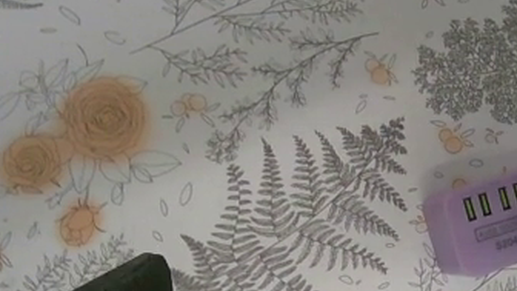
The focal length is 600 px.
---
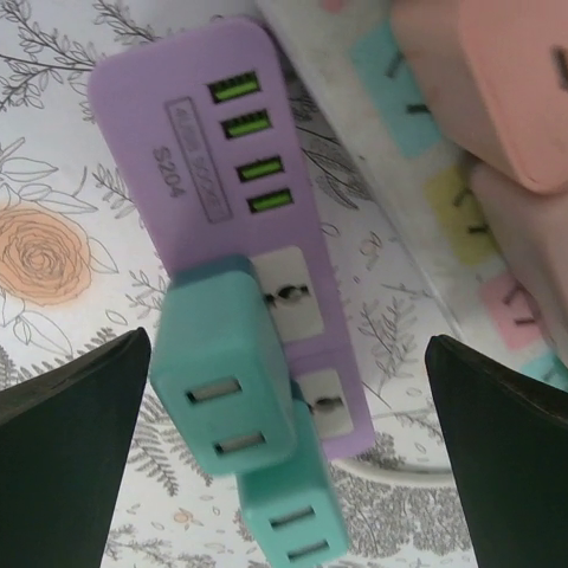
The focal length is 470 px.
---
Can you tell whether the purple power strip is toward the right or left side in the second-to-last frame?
right
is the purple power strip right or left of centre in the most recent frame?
left
